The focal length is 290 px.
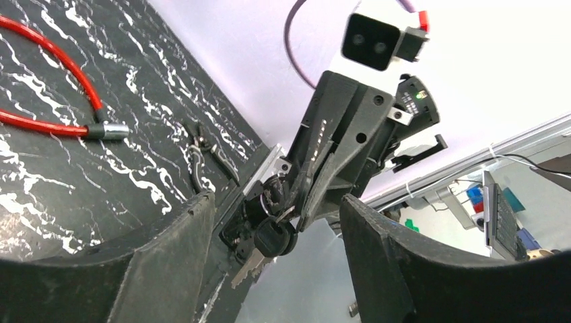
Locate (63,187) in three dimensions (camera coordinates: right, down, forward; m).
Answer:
(-0.282, 0.030, 0.374)

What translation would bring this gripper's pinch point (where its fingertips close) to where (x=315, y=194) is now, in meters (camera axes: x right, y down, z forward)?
(0.024, 0.001, 0.031)

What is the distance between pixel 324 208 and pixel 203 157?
427 mm

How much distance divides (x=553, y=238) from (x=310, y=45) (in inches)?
115.43

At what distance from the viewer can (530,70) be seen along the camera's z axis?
23.22 inches

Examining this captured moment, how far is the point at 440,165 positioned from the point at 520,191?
298.1cm

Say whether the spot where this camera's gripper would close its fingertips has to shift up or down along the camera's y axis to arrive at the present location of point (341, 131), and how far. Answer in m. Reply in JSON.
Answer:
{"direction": "up", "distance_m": 0.042}

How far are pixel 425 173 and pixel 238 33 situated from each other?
0.596 meters

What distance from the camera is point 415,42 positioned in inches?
8.40

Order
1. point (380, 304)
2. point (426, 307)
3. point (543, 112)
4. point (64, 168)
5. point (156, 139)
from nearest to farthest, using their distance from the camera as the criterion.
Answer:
point (426, 307), point (380, 304), point (64, 168), point (156, 139), point (543, 112)

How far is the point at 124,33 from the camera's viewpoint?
59.4cm

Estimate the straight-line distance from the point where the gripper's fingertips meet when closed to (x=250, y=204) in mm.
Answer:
461

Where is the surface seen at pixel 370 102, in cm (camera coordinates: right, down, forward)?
(6.6, -4.5, 21.4)

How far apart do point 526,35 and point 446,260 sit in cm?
72.5

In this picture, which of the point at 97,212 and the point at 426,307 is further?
the point at 97,212

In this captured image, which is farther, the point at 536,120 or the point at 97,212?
the point at 536,120

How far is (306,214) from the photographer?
0.568ft

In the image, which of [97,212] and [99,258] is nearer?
[99,258]

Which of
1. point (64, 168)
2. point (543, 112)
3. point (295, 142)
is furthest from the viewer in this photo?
point (543, 112)

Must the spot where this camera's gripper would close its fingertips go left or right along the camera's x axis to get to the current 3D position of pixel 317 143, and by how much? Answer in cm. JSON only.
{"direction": "right", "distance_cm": 2.8}

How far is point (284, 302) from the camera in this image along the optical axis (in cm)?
57.6

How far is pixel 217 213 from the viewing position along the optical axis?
1.838ft

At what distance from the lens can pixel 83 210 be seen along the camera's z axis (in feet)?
1.246

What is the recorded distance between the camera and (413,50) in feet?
0.719

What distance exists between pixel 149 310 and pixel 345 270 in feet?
2.640

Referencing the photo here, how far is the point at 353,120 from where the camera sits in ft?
0.694

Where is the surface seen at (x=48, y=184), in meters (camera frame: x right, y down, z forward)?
(-0.292, 0.025, 0.362)
